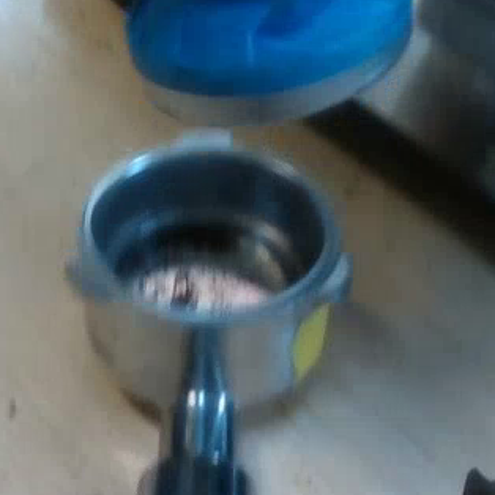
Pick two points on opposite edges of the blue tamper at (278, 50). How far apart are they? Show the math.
Real size ≈ 4.9 cm
Endpoints: (130, 50), (404, 50)
Size in pixels = 404 − 130 = 274 px
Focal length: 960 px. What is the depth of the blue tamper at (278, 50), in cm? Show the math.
Distance = focal length × real size ÷ size in pixels = 960 × 4.9 ÷ 274 = 17.2 cm
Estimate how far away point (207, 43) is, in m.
0.16
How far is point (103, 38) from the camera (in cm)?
32.0
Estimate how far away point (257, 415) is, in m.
0.23
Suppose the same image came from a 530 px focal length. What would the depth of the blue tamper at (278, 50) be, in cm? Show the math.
Distance = focal length × real size ÷ size in pixels = 530 × 4.9 ÷ 274 = 9.5 cm
